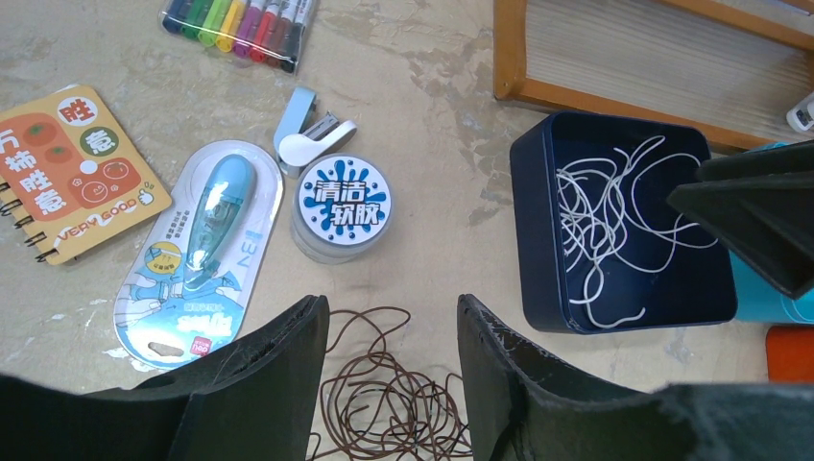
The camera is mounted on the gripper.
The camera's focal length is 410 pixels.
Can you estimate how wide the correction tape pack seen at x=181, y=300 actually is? The real-world width of the correction tape pack seen at x=181, y=300 is close to 77 mm.
